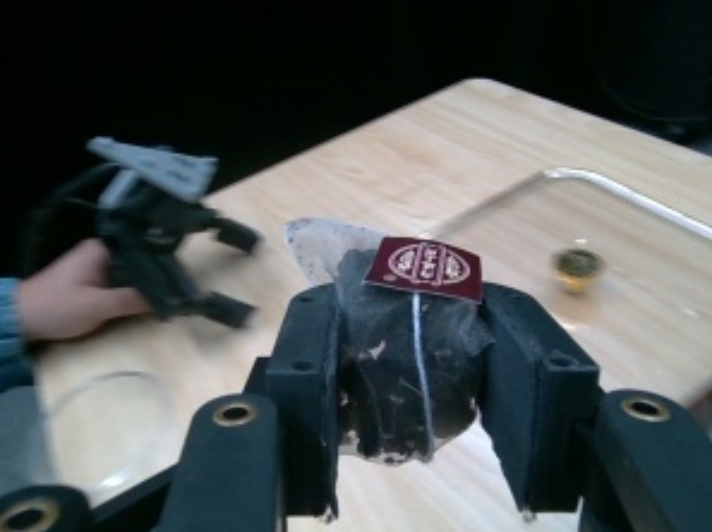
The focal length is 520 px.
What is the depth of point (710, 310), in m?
0.36
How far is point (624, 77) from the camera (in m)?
1.56
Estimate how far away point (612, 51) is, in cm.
151.8
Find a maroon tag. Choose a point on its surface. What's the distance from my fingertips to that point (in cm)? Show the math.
Where the fingertips would meet: pixel (404, 317), depth ≈ 11.2 cm
Maroon tag: pixel (425, 267), depth ≈ 9.7 cm
Forward = object depth - fingertip depth = 9.7 - 11.2 = -1.5 cm
Right of the fingertips ≈ 0.3 cm
Down from the fingertips ≈ -1.0 cm
Total distance = √(forward² + right² + down²) = √((-1.5)² + 0.3² + (-1.0)²) = 1.8 cm
